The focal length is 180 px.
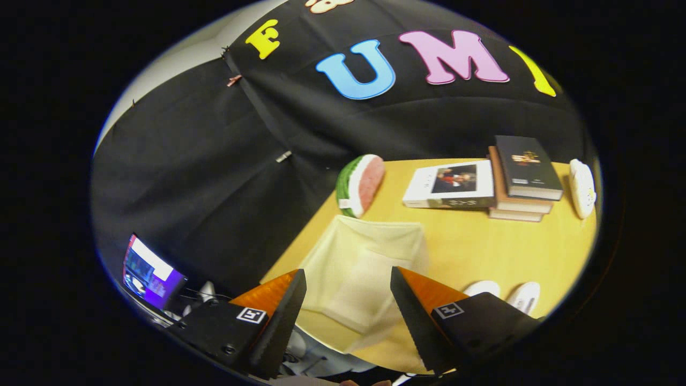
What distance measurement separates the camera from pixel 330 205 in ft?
2.488

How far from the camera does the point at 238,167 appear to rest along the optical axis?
851 mm

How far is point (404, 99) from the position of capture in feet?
1.903

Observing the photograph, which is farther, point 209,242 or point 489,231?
point 209,242

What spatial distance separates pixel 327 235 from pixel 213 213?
2.555ft

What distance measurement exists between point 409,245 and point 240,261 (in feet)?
3.079

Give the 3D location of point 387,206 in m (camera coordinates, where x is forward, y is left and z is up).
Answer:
(0.579, -0.130, -0.025)

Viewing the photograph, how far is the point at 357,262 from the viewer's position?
0.443 metres

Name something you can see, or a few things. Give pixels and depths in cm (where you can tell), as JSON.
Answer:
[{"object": "lit screen", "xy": [150, 273]}, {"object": "watermelon-slice toy", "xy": [360, 185], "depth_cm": 57.4}, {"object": "table", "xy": [482, 241], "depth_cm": 31.7}, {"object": "pale translucent storage box", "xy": [364, 268], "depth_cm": 42.2}]

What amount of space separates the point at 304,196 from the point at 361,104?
2.364 feet

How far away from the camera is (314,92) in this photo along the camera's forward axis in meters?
0.714

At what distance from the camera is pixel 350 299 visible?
0.365 metres

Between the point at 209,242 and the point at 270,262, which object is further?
the point at 270,262

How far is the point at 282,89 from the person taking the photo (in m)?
0.737

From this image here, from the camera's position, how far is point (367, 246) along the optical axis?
1.442 feet

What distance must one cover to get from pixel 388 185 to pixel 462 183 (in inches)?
11.98

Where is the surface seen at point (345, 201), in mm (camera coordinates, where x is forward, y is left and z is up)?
(563, 8, -5)

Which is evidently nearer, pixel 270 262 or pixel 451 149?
pixel 451 149
